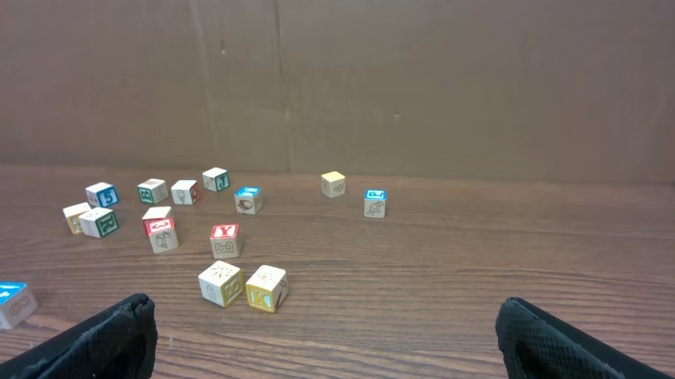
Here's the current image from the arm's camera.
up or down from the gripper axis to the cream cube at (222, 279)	down
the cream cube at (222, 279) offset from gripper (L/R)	111 mm to the left
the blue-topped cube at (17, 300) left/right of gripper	left
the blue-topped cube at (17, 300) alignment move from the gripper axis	306 mm to the left; 163 mm down
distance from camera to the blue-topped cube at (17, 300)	326 mm
